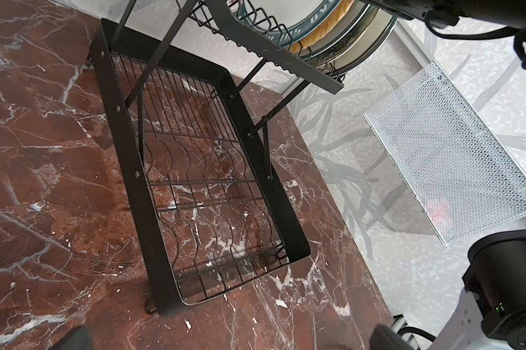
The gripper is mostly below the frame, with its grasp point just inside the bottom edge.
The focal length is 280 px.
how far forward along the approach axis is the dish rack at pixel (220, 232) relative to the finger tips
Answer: 12.5 inches
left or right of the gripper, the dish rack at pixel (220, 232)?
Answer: left
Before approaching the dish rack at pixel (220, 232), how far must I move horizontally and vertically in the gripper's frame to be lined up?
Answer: left: 0.7 inches / down: 7.6 inches
